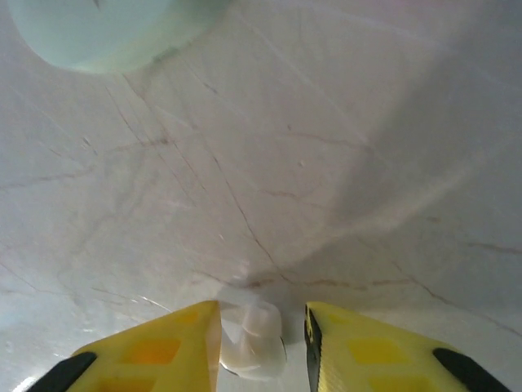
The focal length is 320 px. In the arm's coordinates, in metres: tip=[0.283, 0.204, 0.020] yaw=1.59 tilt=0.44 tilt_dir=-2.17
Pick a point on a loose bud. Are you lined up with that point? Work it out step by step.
Loose bud: pixel (251, 341)
Where the gripper would land: (272, 303)
Error right in the image ≈ -0.005 m
Error up in the image ≈ -0.011 m
Image right, in the arm's axes = (cos(yaw), sin(yaw)) = (cos(1.59), sin(1.59)) = (-0.019, 1.000)
Image up, in the arm's axes = (-sin(yaw), cos(yaw)) = (-1.000, -0.019)
Move = error right * image right + error up * image up = -0.005 * (-0.019, 1.000) + (-0.011) * (-1.000, -0.019) = (0.011, -0.005) m
Target = tip + move = (0.283, 0.204) + (0.011, -0.005) = (0.294, 0.199) m
Distance to move = sqrt(0.011^2 + (-0.005)^2) = 0.012 m
Lined up (within 0.02 m)? 0.012 < 0.02, so yes
